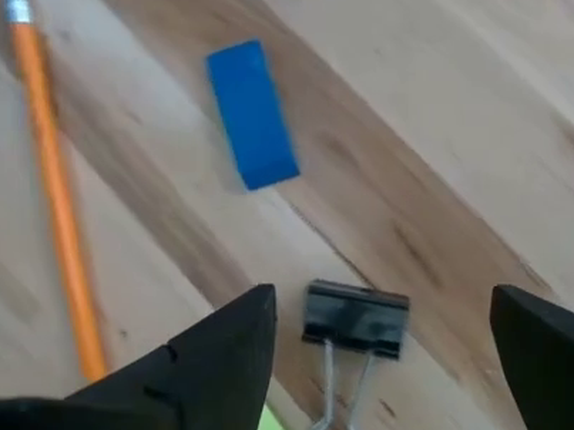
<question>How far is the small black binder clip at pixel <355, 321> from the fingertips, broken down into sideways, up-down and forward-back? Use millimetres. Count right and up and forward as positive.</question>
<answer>(-8, -24, 31)</answer>
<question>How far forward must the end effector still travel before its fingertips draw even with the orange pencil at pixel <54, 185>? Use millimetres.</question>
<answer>65</answer>
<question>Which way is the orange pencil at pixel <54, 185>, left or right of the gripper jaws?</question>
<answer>left</answer>
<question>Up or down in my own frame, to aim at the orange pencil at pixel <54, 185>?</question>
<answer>up</answer>
